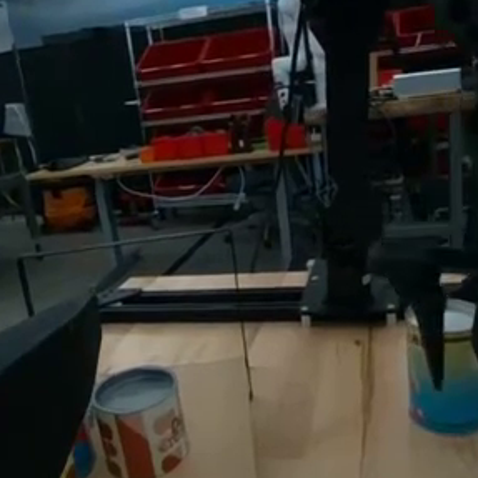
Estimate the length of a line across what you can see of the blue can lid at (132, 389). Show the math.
True size ≈ 3.1 cm
Edge pixels: (128, 370), (138, 410)
Size in pixels = √((138 - 128)² + (410 - 370)²) = 41 px
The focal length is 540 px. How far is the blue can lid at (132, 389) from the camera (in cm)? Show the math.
Distance = focal length × true size / size in pixels = 540 × 3.1 / 41 = 40.8 cm
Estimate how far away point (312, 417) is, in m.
0.510
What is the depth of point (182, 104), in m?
3.612
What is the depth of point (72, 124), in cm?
382.6
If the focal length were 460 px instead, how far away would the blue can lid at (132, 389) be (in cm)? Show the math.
Distance = focal length × true size / size in pixels = 460 × 3.1 / 41 = 34.8 cm
